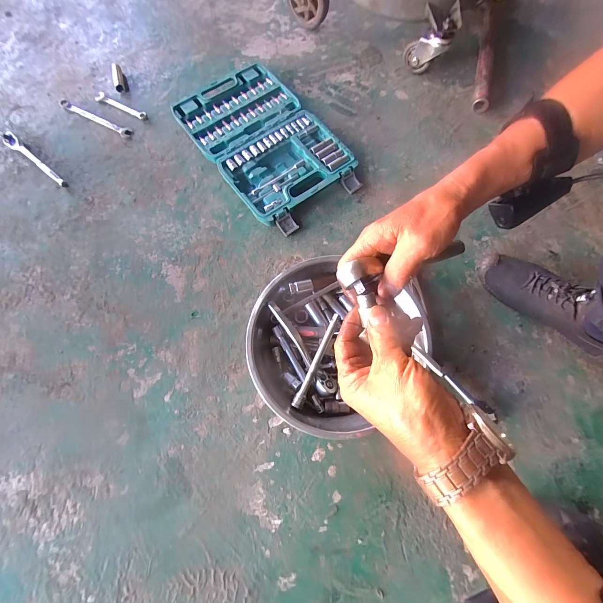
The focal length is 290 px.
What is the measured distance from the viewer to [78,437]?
0.474 meters

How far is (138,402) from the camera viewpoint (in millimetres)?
491

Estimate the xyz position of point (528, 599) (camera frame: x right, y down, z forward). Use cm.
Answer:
(11.4, 15.0, 14.8)

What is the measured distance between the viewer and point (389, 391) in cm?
20.4

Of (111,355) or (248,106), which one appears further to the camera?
(248,106)

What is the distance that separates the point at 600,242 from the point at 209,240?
0.765m

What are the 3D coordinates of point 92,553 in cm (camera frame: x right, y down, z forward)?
(-30.3, 36.4, 42.6)

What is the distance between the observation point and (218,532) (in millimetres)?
434

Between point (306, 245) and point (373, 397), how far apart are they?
1.343 ft

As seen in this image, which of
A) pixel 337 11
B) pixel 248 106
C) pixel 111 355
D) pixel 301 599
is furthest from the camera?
pixel 337 11

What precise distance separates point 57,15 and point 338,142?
829 millimetres

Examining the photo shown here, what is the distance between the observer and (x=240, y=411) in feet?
1.593

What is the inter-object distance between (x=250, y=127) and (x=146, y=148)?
0.235 m

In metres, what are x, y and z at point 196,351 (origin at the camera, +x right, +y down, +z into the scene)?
(-0.185, 0.089, 0.519)

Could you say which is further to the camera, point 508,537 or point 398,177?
point 398,177

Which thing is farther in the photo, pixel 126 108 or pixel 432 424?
pixel 126 108

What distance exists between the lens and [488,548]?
16.2 cm

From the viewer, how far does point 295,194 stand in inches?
23.27

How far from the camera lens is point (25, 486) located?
45.3 cm

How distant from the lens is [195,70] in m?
0.710

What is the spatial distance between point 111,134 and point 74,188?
150 mm

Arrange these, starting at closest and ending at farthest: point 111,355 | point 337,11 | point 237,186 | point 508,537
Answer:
1. point 508,537
2. point 111,355
3. point 237,186
4. point 337,11

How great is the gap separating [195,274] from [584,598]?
1.888 feet
